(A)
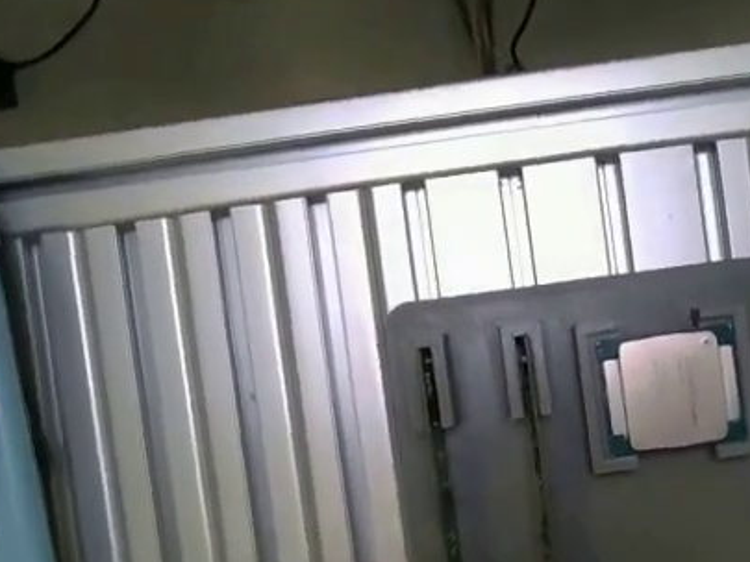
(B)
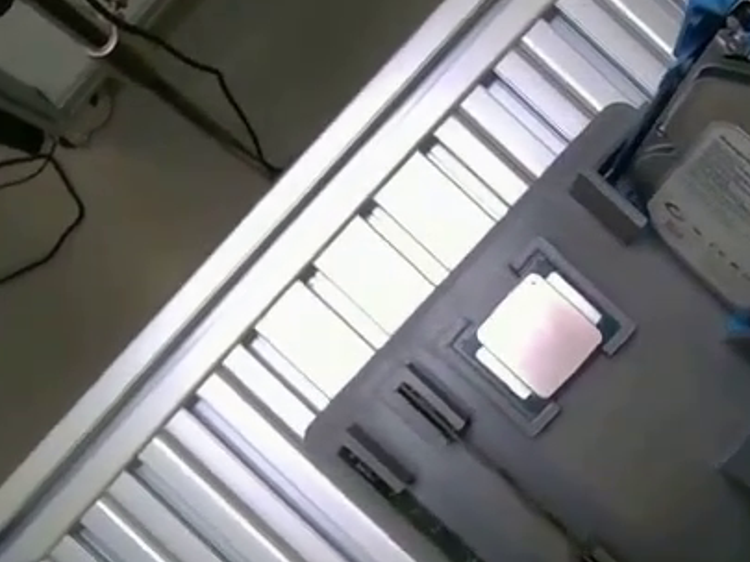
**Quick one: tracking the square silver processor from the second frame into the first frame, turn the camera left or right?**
Right

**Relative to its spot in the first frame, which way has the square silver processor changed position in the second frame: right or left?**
Left

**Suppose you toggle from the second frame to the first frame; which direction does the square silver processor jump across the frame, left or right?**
Right

